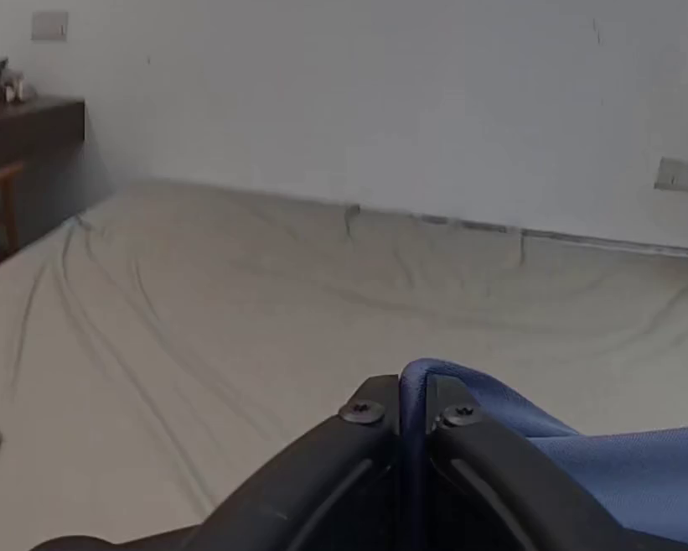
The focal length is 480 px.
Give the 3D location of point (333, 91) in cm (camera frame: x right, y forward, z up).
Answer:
(-4.0, 130.4, 52.3)

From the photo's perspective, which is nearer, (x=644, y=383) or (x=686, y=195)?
(x=644, y=383)

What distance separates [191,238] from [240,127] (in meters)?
0.451

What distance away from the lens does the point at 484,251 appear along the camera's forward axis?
1227 millimetres

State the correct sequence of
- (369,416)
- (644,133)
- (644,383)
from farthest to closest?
(644,133) > (644,383) > (369,416)

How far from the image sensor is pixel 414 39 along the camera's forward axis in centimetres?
120.8

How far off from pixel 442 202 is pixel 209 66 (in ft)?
2.699

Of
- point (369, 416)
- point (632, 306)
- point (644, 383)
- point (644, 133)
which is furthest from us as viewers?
point (644, 133)

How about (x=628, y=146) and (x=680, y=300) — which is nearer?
(x=680, y=300)

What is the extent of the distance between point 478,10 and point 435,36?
14.6 centimetres

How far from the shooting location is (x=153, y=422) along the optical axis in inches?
23.48

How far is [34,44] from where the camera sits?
1.346 metres

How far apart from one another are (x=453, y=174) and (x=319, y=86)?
1.552ft

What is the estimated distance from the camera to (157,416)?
1.993 ft

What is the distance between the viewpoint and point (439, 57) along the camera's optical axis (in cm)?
122.0

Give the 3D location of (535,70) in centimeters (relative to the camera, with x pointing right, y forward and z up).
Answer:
(54.3, 119.5, 57.7)

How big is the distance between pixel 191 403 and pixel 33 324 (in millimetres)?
333

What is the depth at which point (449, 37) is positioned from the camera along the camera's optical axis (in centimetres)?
119.2

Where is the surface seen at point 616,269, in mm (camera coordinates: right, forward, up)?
(739, 1170, -9)

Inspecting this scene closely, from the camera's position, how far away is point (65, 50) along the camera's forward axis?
1345 millimetres

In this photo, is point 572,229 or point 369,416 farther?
point 572,229

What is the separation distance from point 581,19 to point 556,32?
8.9cm

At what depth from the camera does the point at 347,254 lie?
1.131m
